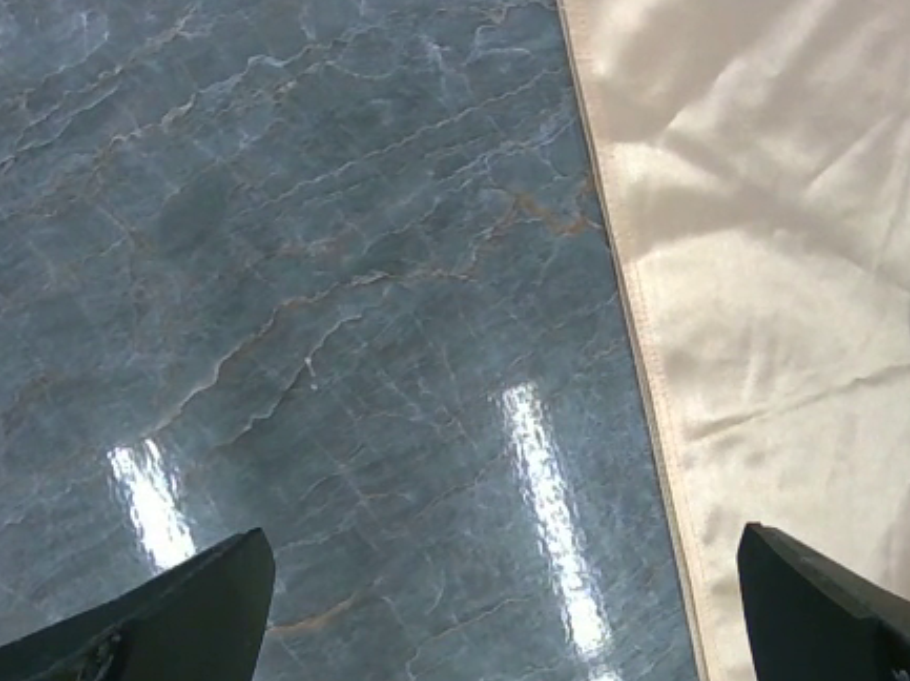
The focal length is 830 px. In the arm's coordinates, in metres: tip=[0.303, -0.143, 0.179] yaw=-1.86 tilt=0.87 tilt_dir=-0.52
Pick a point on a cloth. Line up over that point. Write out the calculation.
Cloth: pixel (829, 127)
Where the gripper would land: (391, 479)
Error right in the picture ≈ 0.187 m
Error up in the picture ≈ 0.146 m
Picture right, in the arm's axes = (cos(yaw), sin(yaw)) = (cos(-1.86), sin(-1.86)) = (-0.285, -0.958)
Picture up, in the arm's axes = (-sin(yaw), cos(yaw)) = (0.958, -0.285)
Move = error right * picture right + error up * picture up = 0.187 * (-0.285, -0.958) + 0.146 * (0.958, -0.285) = (0.087, -0.221) m
Target = tip + move = (0.303, -0.143) + (0.087, -0.221) = (0.390, -0.364) m
Distance to move = sqrt(0.087^2 + (-0.221)^2) = 0.238 m
Lined up before moving (within 0.02 m)? 0.238 >= 0.02, so no
